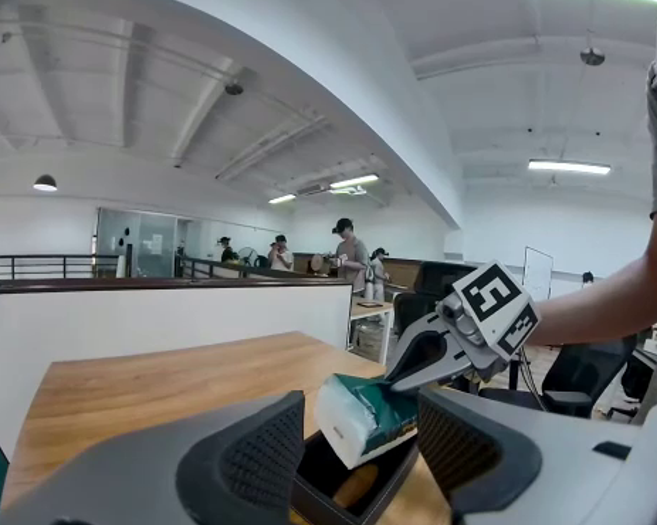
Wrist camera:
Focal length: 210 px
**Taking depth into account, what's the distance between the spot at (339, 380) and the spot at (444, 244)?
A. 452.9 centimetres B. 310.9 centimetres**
A

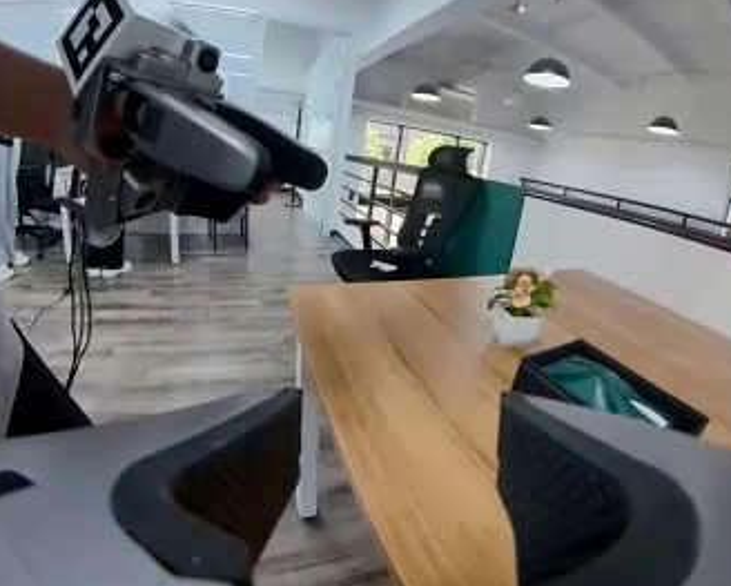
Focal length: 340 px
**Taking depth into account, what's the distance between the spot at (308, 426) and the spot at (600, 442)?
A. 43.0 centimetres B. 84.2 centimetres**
B

